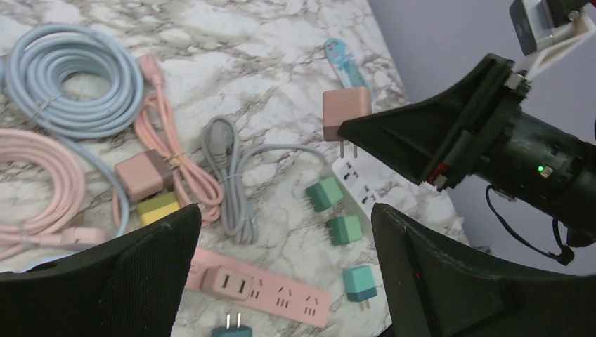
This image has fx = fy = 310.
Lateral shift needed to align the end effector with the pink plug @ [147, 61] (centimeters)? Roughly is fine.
About 17 cm to the left, I think.
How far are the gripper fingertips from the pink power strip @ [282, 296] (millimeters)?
The gap is 260 mm.
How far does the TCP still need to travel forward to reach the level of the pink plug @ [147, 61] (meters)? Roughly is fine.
Something like 0.25 m.
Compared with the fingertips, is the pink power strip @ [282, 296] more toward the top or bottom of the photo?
The pink power strip @ [282, 296] is closer to the bottom edge than the fingertips.
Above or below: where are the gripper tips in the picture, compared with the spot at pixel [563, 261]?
The gripper tips appear above the spot at pixel [563, 261] in the picture.
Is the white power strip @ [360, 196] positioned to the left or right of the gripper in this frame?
Right, judging by the image.
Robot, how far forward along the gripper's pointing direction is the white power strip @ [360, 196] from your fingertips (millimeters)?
About 201 mm, forward only.
